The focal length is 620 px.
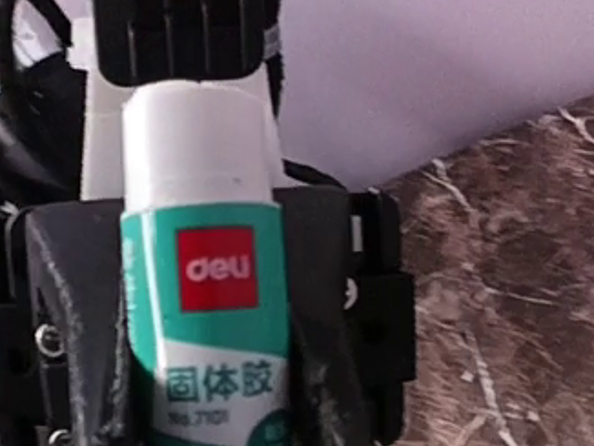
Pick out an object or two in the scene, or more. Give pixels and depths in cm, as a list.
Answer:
- glue stick (210, 283): 6.7 cm

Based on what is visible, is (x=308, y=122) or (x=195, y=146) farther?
(x=308, y=122)

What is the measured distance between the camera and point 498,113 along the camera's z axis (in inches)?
28.99

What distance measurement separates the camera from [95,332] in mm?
75

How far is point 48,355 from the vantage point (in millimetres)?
118

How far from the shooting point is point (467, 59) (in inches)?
27.39

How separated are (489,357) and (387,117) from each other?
1.140 feet

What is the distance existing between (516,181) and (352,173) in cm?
22.6

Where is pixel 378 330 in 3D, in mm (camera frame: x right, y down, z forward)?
(21, 27, 158)

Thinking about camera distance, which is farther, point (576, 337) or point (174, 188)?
point (576, 337)

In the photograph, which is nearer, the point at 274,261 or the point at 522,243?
the point at 274,261

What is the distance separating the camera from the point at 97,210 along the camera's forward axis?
11.1 centimetres

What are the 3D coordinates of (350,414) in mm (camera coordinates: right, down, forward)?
(6, 21, 67)

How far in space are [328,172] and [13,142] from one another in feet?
1.997

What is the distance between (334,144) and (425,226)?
0.175m

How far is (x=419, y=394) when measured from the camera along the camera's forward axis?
0.504m

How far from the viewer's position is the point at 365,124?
0.749 metres

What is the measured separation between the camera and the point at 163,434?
2.56 inches
